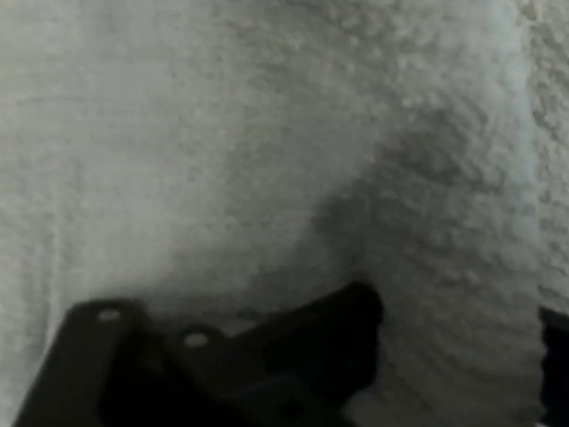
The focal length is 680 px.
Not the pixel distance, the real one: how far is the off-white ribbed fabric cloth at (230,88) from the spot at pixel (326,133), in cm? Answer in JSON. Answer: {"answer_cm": 2.1}
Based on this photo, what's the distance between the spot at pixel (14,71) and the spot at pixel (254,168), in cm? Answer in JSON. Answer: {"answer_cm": 4.9}
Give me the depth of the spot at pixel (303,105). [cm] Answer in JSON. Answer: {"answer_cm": 13.3}
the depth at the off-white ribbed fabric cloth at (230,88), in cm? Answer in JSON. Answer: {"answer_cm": 13.3}
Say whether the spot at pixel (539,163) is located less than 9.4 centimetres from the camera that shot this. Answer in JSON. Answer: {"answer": false}
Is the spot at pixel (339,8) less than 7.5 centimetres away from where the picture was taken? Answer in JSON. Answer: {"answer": false}
